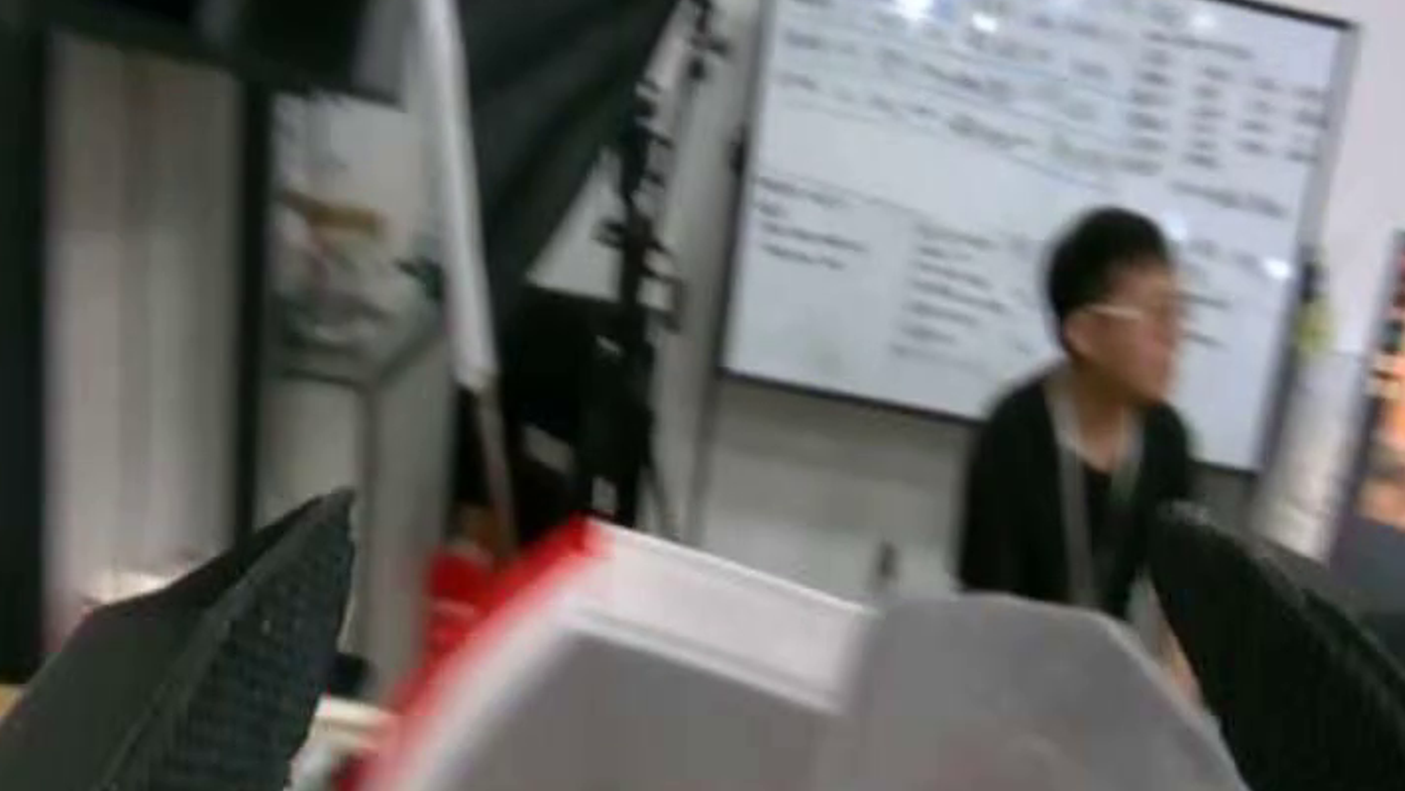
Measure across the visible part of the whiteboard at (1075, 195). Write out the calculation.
Actual size ~ 146.1 cm
Opposite edges: (752, 131), (1304, 241)
Apparent size = sqrt((1304 - 752)**2 + (241 - 131)**2) = 563 px
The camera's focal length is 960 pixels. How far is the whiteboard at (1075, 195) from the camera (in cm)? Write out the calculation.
Distance from the camera = focal length * actual size / apparent size = 960 * 146.1 / 563 = 249.1 cm
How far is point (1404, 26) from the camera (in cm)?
241.5
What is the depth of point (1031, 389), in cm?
172.1
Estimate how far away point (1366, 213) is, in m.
2.490
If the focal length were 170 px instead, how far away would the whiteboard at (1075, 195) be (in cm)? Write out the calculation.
Distance from the camera = focal length * actual size / apparent size = 170 * 146.1 / 563 = 44.1 cm
